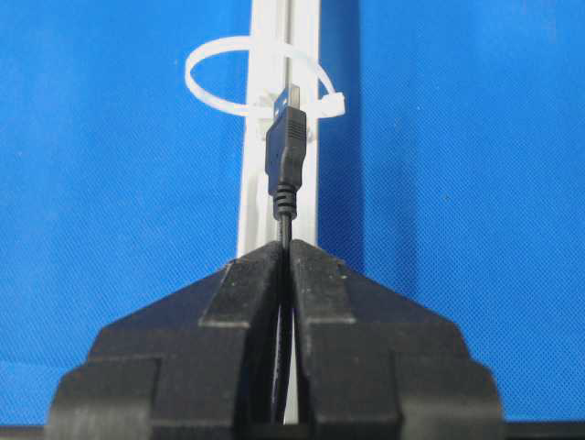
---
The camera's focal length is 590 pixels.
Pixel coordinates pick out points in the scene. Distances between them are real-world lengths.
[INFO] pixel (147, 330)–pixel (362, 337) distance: 1.3 inches
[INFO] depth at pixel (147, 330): 3.7 inches
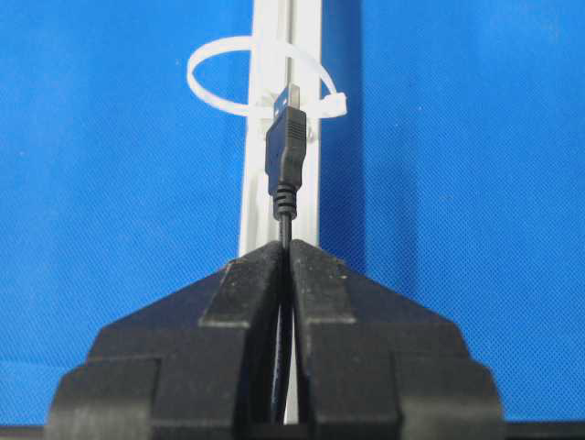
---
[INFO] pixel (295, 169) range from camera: 6.0 inches
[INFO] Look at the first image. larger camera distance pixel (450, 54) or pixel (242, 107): Pixel (450, 54)
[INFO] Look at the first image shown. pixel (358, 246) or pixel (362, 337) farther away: Pixel (358, 246)
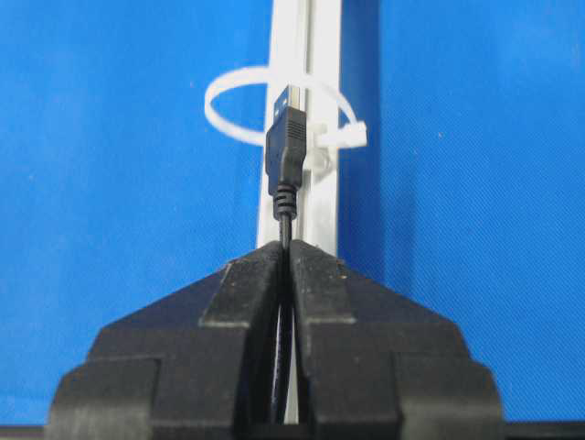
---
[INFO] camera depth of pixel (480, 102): 10.6 inches
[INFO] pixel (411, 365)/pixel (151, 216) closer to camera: Pixel (411, 365)
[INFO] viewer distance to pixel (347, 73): 10.7 inches
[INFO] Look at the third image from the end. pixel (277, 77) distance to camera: 9.9 inches
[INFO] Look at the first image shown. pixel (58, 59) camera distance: 10.7 inches
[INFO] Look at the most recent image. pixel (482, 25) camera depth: 11.3 inches
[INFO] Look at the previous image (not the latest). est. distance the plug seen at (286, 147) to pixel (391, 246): 4.2 inches
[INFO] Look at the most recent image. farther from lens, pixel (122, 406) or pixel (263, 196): Pixel (263, 196)
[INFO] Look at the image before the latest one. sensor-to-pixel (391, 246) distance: 9.7 inches
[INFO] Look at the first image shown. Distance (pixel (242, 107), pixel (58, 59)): 4.2 inches
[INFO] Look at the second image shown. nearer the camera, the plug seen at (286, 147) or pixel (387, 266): The plug seen at (286, 147)
